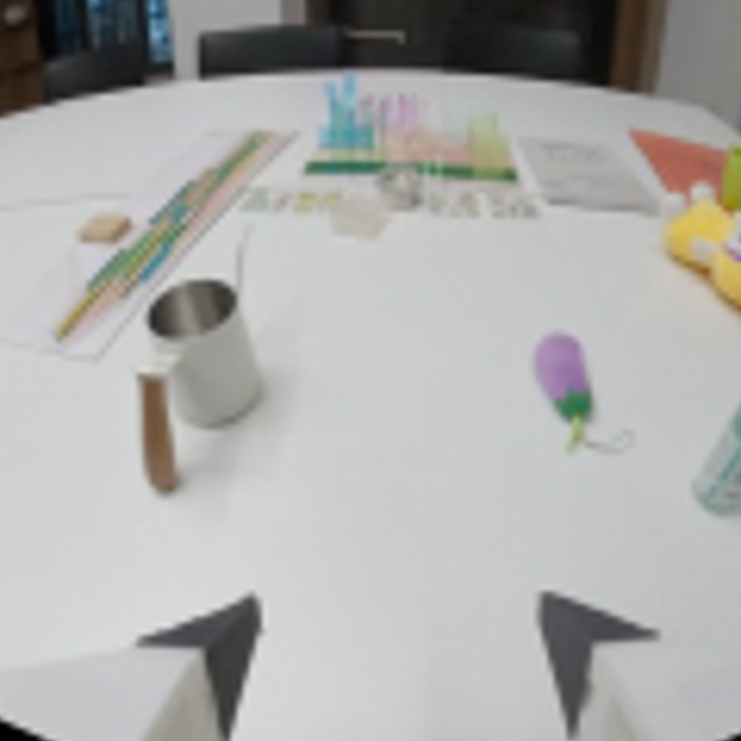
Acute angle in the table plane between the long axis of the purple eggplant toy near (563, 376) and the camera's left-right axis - 76 degrees
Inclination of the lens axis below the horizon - 44 degrees
